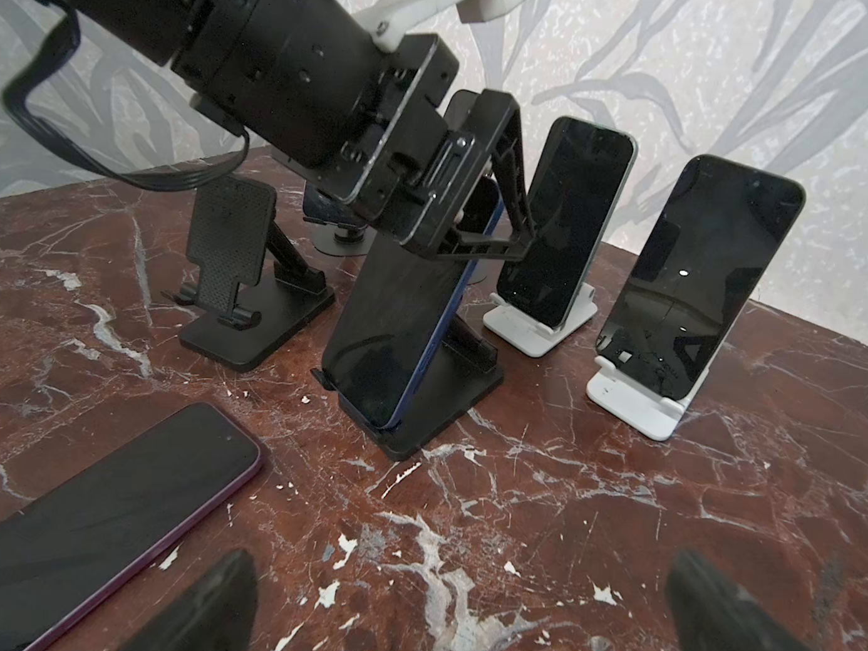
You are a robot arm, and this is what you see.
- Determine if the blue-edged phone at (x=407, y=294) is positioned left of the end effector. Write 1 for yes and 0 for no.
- 1
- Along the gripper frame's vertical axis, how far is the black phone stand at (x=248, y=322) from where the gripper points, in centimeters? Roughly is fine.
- down: 5cm
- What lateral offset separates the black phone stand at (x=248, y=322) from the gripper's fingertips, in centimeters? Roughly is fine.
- left: 15cm
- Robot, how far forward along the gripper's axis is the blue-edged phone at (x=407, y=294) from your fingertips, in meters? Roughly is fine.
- 0.17m
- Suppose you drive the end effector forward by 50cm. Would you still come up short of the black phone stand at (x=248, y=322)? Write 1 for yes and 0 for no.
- 0
